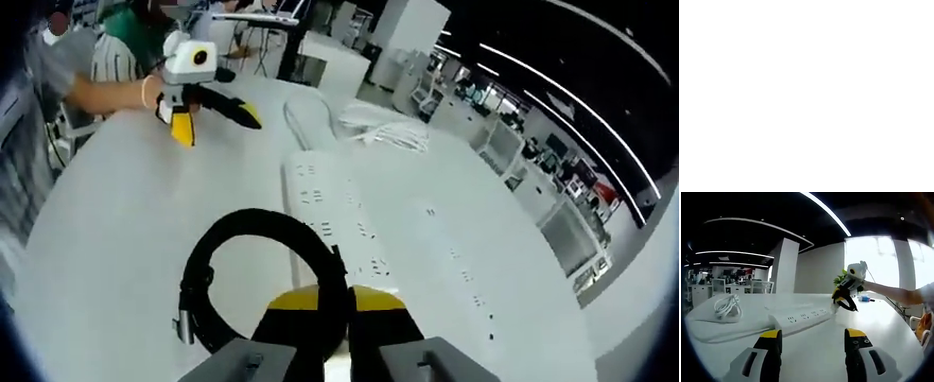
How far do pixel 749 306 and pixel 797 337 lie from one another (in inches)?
12.34

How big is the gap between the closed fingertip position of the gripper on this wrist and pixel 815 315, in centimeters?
13.7

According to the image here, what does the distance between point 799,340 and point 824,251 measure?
3.063m

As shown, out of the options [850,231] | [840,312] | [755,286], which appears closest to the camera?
[840,312]

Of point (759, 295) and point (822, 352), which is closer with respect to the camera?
point (822, 352)

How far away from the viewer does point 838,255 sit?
2.434m

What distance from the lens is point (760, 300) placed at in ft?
1.639

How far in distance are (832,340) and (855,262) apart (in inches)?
98.91

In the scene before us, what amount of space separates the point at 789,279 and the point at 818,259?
1279mm

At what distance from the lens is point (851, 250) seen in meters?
2.182

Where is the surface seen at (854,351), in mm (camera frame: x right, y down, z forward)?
(41, 56, 56)

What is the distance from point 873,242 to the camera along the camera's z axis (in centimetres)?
163.7

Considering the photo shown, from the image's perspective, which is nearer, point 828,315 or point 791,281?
point 828,315

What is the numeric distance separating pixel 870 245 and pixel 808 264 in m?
2.396

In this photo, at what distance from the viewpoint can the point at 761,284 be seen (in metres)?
1.295

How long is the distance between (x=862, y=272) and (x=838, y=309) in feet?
0.825

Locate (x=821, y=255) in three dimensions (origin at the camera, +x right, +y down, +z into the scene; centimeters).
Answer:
(37.1, -132.5, 283.9)

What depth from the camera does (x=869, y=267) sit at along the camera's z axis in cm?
180.7

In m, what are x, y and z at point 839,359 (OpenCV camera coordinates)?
(0.047, 0.116, 0.101)

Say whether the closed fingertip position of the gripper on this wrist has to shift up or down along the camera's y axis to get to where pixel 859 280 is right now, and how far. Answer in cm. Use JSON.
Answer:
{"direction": "up", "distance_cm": 9.7}

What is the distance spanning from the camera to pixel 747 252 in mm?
3103

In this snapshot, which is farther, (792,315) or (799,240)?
(799,240)

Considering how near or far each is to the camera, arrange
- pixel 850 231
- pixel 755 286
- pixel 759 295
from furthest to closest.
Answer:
pixel 850 231 > pixel 755 286 > pixel 759 295

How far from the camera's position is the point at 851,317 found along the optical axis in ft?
1.052

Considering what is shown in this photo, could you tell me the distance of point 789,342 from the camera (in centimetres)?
14.7

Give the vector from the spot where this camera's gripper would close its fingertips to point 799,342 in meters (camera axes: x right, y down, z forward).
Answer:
(-0.021, 0.056, 0.025)

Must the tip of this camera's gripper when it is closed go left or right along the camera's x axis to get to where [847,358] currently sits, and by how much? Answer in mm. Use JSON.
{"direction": "right", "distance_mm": 40}
